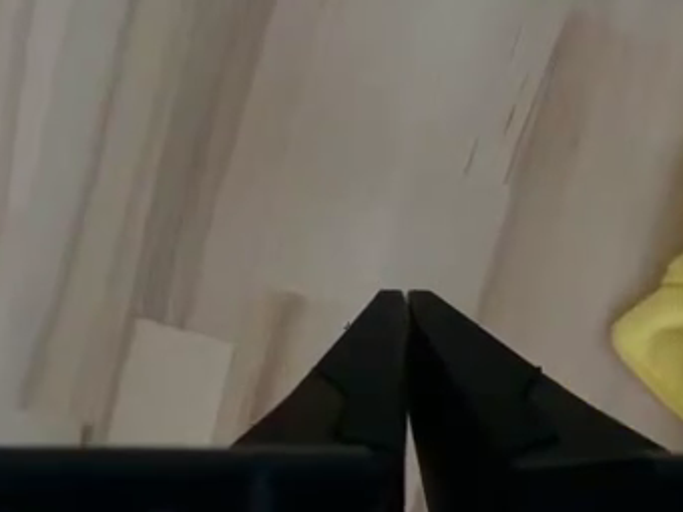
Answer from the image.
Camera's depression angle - 76°
